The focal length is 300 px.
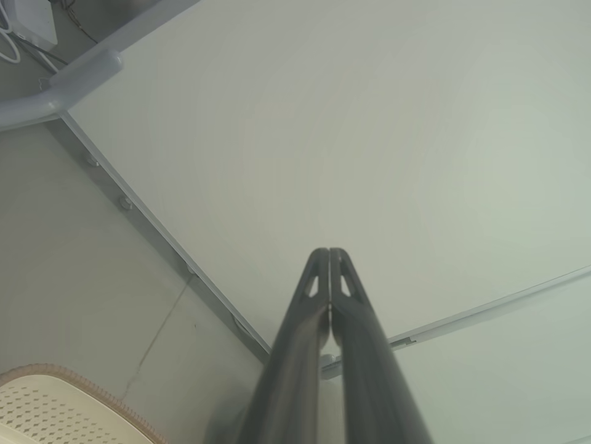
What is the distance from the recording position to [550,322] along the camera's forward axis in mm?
841

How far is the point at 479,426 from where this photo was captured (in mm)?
1134

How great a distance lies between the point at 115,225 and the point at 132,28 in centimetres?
41.2

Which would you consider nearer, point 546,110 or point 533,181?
point 546,110

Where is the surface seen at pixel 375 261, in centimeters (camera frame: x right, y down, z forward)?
(21.2, 10.4, 77.9)

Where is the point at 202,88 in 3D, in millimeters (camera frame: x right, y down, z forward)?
(-175, -254, 606)

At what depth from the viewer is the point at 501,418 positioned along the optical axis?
1.100 m

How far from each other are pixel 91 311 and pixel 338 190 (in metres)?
0.546

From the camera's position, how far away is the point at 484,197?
2.192ft

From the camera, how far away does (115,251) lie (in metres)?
0.708

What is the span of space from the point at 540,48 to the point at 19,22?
108.7 cm

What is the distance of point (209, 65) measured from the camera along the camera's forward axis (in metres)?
0.586

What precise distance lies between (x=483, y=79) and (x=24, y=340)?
2.980 ft

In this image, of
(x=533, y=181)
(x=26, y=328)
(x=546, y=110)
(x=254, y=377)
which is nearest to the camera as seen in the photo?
(x=26, y=328)

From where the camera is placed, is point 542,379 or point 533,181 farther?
point 542,379

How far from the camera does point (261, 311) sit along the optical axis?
0.885 m

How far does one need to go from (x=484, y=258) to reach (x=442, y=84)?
471mm

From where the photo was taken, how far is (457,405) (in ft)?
3.515

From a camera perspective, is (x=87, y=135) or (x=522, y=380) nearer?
(x=87, y=135)

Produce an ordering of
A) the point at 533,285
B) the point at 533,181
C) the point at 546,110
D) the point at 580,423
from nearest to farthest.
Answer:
the point at 546,110, the point at 533,181, the point at 533,285, the point at 580,423

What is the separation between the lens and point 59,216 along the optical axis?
62.8 centimetres

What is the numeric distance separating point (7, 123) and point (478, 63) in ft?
2.729

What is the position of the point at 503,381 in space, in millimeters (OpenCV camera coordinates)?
(769, 592, 986)
